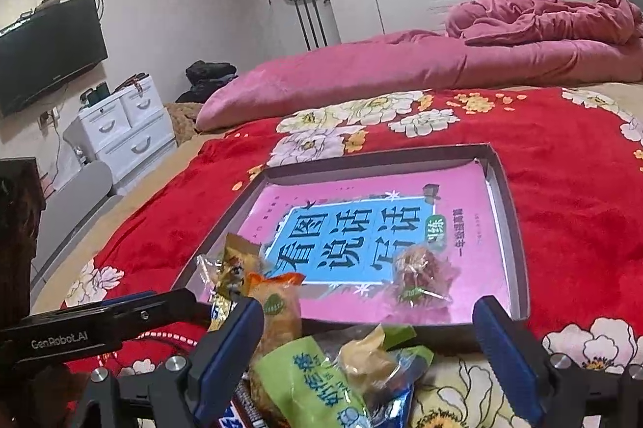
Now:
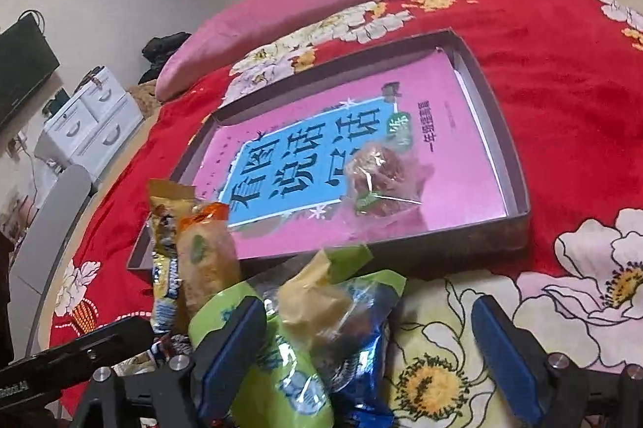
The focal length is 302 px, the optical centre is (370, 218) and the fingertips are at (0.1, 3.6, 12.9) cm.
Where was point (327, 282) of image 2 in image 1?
[383, 349]
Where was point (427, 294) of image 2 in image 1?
[444, 366]
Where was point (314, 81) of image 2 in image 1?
[364, 166]
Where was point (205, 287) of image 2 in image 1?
[277, 336]
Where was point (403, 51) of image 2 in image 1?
[445, 156]
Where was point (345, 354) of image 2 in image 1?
[383, 401]
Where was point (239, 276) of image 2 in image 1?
[301, 330]
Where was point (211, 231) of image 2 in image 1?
[288, 294]
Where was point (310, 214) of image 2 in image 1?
[355, 290]
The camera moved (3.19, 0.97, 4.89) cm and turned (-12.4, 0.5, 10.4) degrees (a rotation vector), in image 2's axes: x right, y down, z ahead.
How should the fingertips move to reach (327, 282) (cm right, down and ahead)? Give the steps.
Same point in image 1: (383, 349)
Lens distortion: small
Corrected for the turn = (383, 349) rotated by (12.4, -0.5, -10.4) degrees = (396, 273)
Shift in x = 396 - 327 = 69 px
Pixels from centre = 396 - 370 = 26 px
Depth = (focal length * move right - pixels from centre * move ahead) / shift = (302 * 3.19 - 26 * 4.89) / 69 = (963.38 - 127.14) / 69 = 836.24 / 69 = 12.1 cm
Right of the camera = (x - centre x) * depth / focal length = (327 - 370) * 12.1 / 302 = -1.7 cm
Down from the camera = (y - centre y) * depth / focal length = (282 - 218) * 12.1 / 302 = 2.6 cm
From the fingertips = (right, down, depth) - fingertips = (-1.7, 2.6, 12.1) - (0.1, 3.6, 12.9) = (-1.8, -1.0, -0.8) cm
Would the fingertips close on that exact spot? maybe
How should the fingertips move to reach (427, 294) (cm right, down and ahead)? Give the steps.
Same point in image 1: (444, 366)
Lens distortion: too large to triangulate
Depth ~ 14.1 cm
Right of the camera ~ 2.8 cm
Down from the camera ~ 3.7 cm
From the fingertips = (right, down, depth) - fingertips = (2.8, 3.7, 14.1) - (0.1, 3.6, 12.9) = (2.7, 0.1, 1.2) cm
Would the fingertips close on that exact spot? maybe
